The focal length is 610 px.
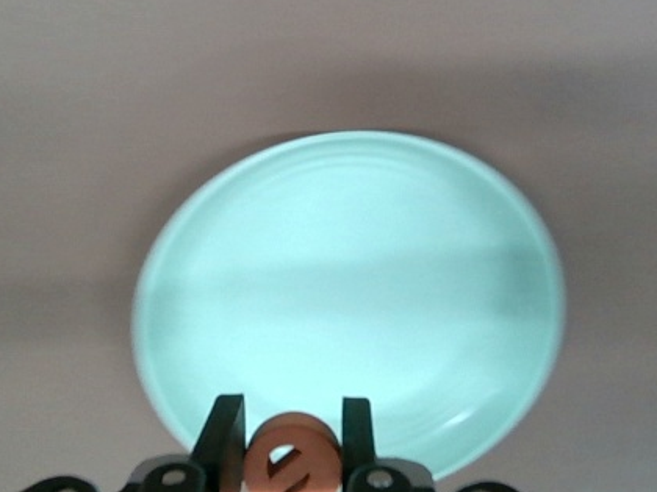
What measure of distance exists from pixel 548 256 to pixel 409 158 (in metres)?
0.079

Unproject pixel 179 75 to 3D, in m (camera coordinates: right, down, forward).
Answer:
(-0.064, -0.074, 0.258)

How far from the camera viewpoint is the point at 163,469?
123 mm

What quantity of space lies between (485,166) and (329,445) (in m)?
0.148

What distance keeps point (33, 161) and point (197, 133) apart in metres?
0.074

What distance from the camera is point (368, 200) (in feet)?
0.927

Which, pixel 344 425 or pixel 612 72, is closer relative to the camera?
pixel 344 425

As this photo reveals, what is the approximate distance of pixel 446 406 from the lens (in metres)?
0.327

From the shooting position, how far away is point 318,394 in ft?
1.063

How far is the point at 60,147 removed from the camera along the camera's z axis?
0.876ft

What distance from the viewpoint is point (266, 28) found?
9.93 inches

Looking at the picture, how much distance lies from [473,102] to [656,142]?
9.3cm

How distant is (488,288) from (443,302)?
2.4 centimetres

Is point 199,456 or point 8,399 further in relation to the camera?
point 8,399

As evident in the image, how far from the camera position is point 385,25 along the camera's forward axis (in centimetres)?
25.5

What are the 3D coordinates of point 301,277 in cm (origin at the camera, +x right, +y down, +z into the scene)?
(-1.3, 1.5, 29.7)

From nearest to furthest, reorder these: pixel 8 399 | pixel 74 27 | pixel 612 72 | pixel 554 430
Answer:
pixel 74 27, pixel 612 72, pixel 8 399, pixel 554 430

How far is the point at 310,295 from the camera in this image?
0.301 m

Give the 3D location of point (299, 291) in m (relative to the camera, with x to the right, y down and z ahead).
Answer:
(-0.014, 0.022, 0.299)

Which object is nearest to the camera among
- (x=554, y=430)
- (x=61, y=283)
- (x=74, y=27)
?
(x=74, y=27)

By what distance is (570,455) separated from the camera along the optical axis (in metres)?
0.358

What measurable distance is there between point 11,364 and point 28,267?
0.186ft

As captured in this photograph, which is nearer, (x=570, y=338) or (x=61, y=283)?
(x=61, y=283)
